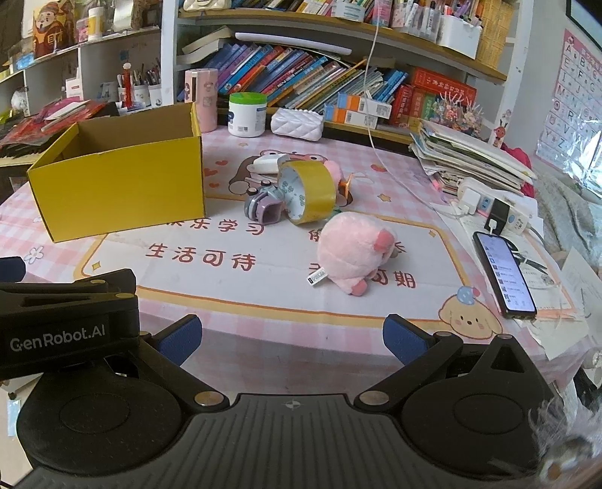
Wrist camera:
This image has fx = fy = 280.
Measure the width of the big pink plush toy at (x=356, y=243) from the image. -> From the image, the width of the big pink plush toy at (x=356, y=243) is estimated at 7.1 cm.
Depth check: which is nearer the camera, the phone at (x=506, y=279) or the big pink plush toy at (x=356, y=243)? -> The phone at (x=506, y=279) and the big pink plush toy at (x=356, y=243) differ in depth, and the closer of them is the big pink plush toy.
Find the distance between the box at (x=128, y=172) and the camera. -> Relative to the camera, the box at (x=128, y=172) sits at a depth of 28.1 cm.
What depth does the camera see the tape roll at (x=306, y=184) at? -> The tape roll at (x=306, y=184) lies at roughly 33.8 cm from the camera.
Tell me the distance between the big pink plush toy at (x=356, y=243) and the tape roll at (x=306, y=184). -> The tape roll at (x=306, y=184) lies at a distance from the big pink plush toy at (x=356, y=243) of about 11.1 cm.
